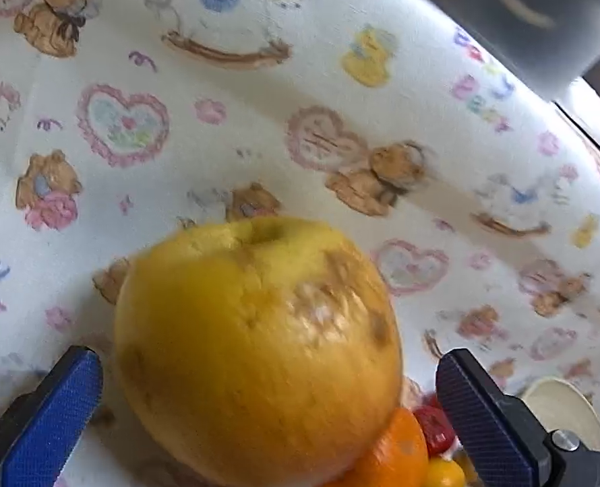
What is the distance between the camera and the point at (263, 28)?
112 millimeters
What is the distance between the camera and the point at (56, 79)?
122 millimeters
What is the distance between the camera and the point at (67, 219)?
150 millimeters
